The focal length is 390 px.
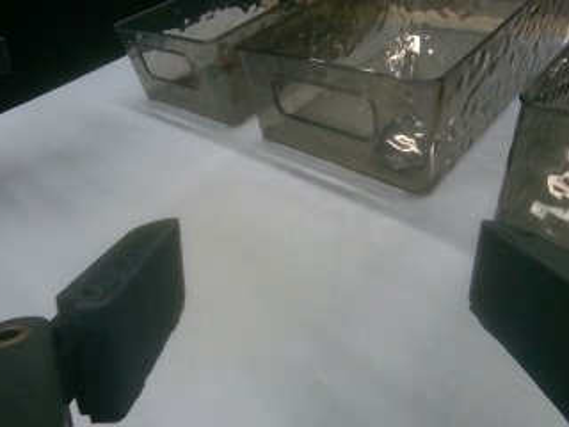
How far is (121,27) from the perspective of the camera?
1.242 feet

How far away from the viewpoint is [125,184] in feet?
1.019

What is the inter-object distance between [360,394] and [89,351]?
0.131 meters

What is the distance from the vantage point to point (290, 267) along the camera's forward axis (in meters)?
0.220

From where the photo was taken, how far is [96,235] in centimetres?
27.0

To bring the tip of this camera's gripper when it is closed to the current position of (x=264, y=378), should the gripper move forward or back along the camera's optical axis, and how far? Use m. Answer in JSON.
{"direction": "forward", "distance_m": 0.064}

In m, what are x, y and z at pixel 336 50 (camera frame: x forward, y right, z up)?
(0.359, 0.049, 0.152)

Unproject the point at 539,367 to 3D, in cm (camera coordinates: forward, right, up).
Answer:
(7.3, 4.9, -3.0)

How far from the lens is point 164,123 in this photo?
14.72 inches

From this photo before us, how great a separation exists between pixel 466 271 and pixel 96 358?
0.182m

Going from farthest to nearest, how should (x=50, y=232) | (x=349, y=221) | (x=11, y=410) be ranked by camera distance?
(x=50, y=232) > (x=349, y=221) > (x=11, y=410)

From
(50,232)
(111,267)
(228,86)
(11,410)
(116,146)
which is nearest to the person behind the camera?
(11,410)

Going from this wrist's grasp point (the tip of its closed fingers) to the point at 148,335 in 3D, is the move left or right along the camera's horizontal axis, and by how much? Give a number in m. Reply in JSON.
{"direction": "left", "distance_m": 0.037}

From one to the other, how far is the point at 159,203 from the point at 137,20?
0.740 feet

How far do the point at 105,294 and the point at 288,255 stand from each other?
16.6 cm

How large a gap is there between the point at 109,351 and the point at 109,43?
0.622 metres

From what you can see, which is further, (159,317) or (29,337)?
(159,317)

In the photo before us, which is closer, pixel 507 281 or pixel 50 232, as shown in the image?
pixel 507 281

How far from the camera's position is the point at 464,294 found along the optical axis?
18.8cm

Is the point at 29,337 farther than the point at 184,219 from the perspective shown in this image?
No

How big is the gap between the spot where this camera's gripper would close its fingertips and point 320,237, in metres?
0.121

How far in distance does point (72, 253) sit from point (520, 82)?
1.145ft

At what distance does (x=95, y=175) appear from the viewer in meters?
0.329

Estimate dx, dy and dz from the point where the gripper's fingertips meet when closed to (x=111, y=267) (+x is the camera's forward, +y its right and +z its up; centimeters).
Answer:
(-4.0, -4.3, -0.3)

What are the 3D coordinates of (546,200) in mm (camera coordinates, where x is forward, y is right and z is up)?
(182, 126, 6)

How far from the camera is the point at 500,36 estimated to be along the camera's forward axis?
0.223 metres

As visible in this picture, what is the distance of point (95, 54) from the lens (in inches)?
22.41
